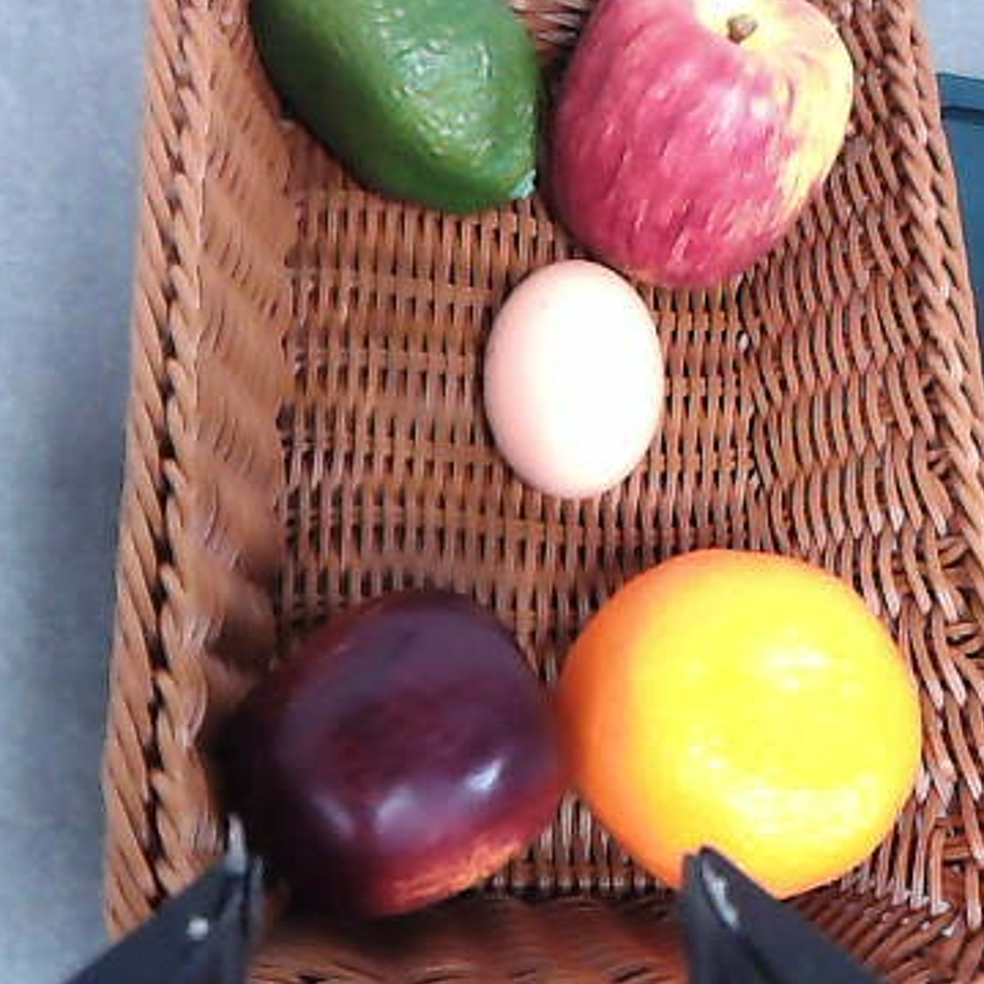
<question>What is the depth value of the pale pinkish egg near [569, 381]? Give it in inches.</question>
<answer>11.4in</answer>
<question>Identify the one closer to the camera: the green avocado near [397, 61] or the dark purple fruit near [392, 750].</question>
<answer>the dark purple fruit</answer>
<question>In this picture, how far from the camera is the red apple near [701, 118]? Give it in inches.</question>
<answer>11.2in</answer>
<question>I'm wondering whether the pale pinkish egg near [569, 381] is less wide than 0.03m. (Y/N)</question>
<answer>N</answer>
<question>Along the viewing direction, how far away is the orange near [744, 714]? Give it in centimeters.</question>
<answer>24.9cm</answer>
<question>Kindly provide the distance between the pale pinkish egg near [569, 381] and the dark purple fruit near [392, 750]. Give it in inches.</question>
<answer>4.1in</answer>
